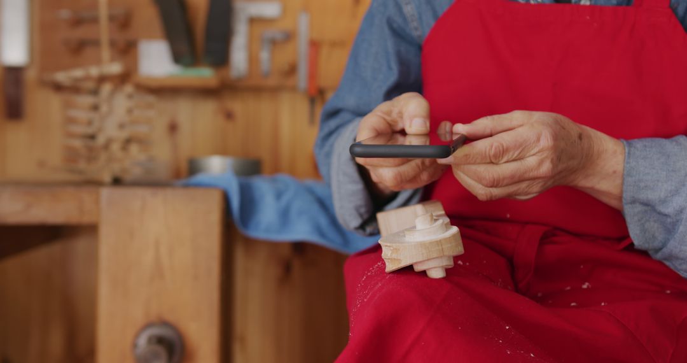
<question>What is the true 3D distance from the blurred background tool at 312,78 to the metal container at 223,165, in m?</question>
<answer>0.34m</answer>
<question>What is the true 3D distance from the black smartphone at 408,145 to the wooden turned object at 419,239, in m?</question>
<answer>0.08m</answer>
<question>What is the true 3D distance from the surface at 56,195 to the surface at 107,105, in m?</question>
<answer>0.28m</answer>
